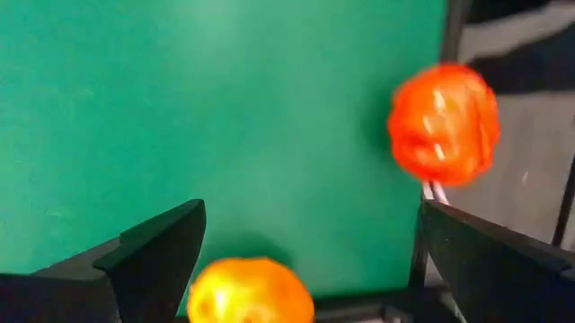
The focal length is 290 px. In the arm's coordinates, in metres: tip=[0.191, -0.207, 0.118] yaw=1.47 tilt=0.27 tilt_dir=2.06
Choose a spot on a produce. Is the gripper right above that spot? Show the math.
Produce: pixel (442, 123)
Spot straight below the gripper: (267, 157)
Offset right in the picture ≈ 0.106 m
Offset up in the picture ≈ 0.029 m
Picture right, in the arm's axes = (cos(yaw), sin(yaw)) = (cos(1.47), sin(1.47)) = (0.101, 0.995)
Picture up, in the arm's axes = (-sin(yaw), cos(yaw)) = (-0.995, 0.101)
Move = offset right × picture right + offset up × picture up = 0.106 × (0.101, 0.995) + 0.029 × (-0.995, 0.101) = (-0.018, 0.108) m
Target = tip + move = (0.191, -0.207) + (-0.018, 0.108) = (0.173, -0.099) m
Length of the move = √((-0.018)² + 0.108²) = 0.109 m
Lined up (within 0.02 m)? 0.109 ≥ 0.02, so no
